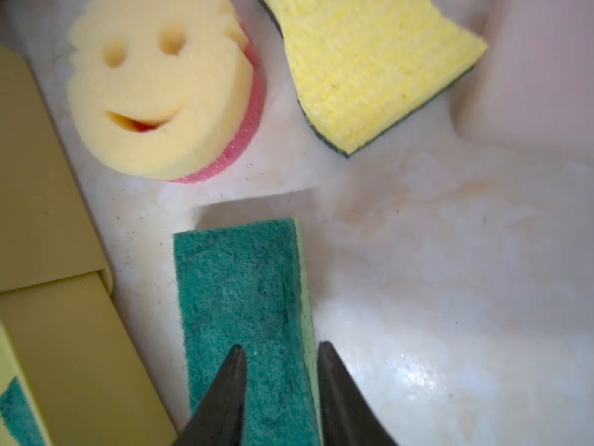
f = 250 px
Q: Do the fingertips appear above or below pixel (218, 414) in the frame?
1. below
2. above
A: 2
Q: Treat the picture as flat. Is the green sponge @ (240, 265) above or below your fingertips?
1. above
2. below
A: 1
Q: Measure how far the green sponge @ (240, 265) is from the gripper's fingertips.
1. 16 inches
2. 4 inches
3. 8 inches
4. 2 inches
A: 4
